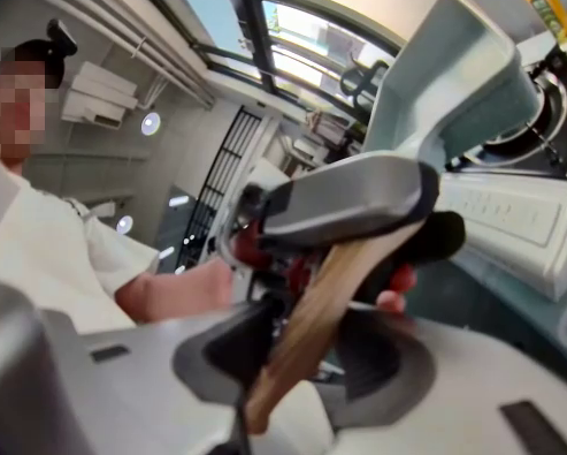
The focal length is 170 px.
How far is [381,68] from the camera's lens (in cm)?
56.2

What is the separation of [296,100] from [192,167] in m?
3.594

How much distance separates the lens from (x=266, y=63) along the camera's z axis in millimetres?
2205

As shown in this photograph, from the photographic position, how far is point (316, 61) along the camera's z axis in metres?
1.710

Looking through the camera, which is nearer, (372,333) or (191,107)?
(372,333)

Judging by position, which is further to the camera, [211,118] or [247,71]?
[211,118]

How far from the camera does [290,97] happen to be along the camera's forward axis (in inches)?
128.25

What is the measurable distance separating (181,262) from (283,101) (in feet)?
19.848

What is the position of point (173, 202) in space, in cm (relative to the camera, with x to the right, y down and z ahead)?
(-364.3, -79.6, 525.4)

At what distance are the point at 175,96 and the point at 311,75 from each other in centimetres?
436.6

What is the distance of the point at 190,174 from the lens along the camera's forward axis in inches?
196.12

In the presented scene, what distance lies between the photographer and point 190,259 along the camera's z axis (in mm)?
5844

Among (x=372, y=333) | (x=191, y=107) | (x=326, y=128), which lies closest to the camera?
(x=372, y=333)

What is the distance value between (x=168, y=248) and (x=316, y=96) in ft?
21.293

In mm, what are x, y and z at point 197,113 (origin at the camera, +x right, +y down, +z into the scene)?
(-2669, -3373, 4418)

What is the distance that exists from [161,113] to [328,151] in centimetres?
490.1

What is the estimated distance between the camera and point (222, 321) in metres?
0.068

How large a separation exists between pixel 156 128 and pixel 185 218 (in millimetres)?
2871

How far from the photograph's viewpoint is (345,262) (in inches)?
2.99

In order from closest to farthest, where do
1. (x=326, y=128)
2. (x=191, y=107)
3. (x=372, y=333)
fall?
1. (x=372, y=333)
2. (x=326, y=128)
3. (x=191, y=107)

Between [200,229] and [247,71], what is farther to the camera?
[200,229]

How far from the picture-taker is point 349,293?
7.7cm

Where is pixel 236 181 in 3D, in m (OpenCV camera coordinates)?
(-1.365, -1.308, 4.840)
